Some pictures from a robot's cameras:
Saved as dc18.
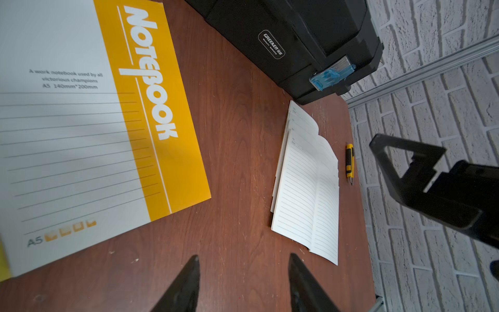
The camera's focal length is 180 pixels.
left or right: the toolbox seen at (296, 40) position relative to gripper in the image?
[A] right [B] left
[A] right
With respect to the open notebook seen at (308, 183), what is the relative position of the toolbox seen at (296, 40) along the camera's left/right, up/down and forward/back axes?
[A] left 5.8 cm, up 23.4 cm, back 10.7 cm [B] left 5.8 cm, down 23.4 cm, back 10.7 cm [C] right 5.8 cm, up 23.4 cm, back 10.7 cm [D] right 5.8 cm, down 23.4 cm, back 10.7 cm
[A] left 5.8 cm, up 23.4 cm, back 10.7 cm
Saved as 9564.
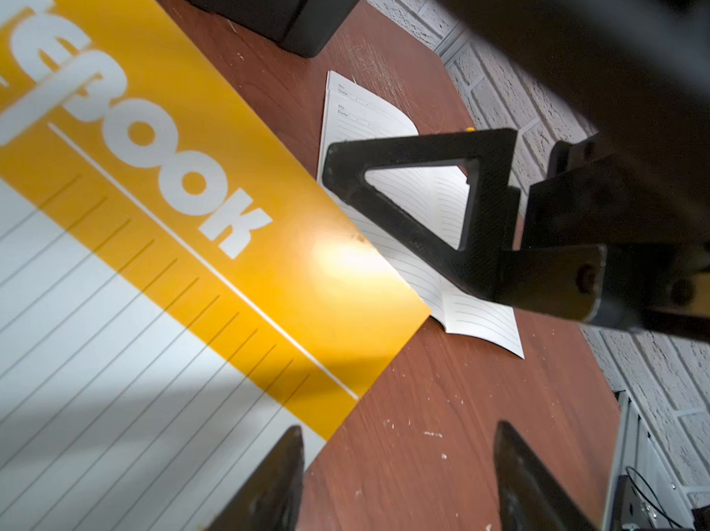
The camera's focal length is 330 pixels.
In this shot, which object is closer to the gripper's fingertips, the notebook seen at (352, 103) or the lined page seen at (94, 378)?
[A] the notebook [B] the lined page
[B] the lined page
